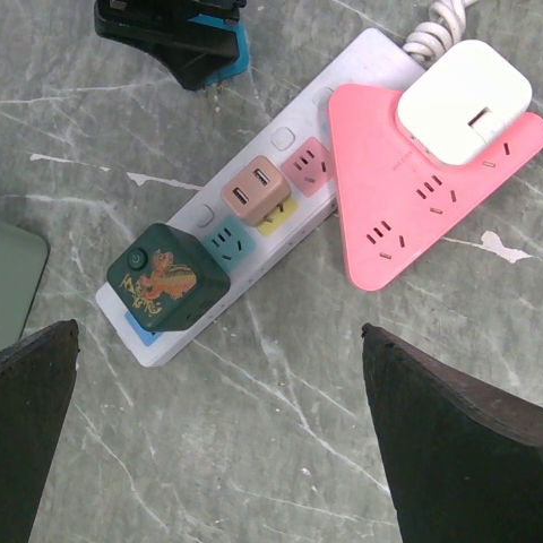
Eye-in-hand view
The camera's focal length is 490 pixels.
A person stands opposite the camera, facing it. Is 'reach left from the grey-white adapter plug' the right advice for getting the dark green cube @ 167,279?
no
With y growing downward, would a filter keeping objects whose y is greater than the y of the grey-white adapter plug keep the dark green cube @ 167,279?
yes
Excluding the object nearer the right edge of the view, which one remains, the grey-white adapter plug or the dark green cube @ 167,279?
the dark green cube
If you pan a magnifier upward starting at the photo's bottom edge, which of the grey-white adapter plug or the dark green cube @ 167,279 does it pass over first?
the dark green cube
